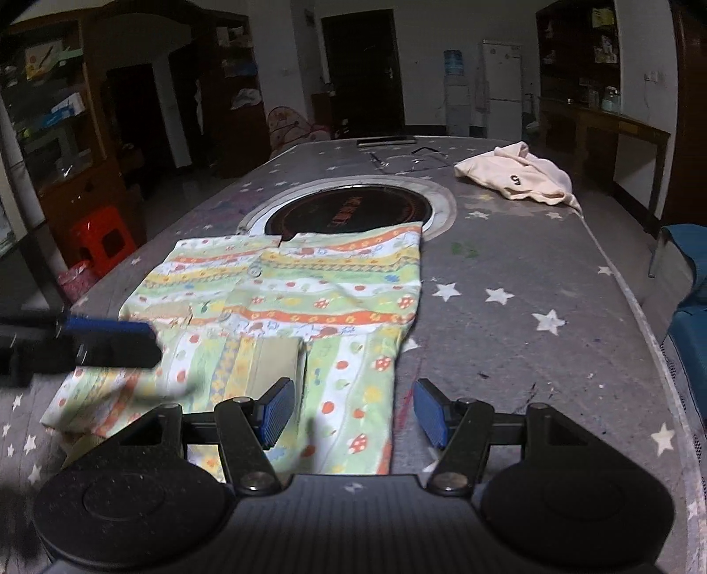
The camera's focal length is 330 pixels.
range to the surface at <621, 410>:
0.16 meters
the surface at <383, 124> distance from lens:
4.28 meters
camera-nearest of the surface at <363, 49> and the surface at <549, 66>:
the surface at <549, 66>
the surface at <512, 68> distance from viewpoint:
2.98 meters
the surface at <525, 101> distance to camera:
3.33 meters
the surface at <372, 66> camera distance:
3.74 meters
